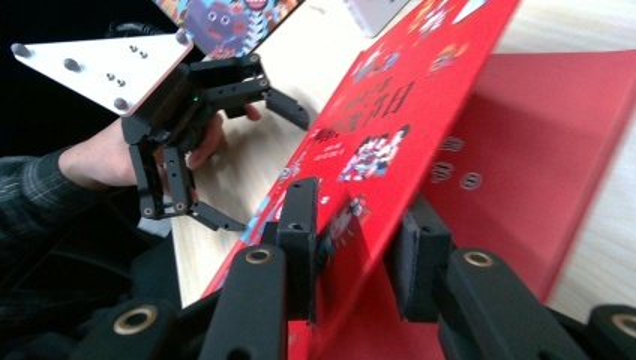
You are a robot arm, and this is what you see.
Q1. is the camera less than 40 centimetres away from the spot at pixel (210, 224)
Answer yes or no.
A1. yes

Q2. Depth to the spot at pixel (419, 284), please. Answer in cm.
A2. about 7.1 centimetres

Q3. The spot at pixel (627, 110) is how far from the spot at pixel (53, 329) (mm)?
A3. about 515 millimetres

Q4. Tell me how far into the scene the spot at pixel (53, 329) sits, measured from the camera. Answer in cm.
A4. about 35.7 centimetres

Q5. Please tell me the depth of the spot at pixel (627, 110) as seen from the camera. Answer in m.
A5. about 0.139 metres

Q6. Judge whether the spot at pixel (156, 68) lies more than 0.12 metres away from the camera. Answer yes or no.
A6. yes

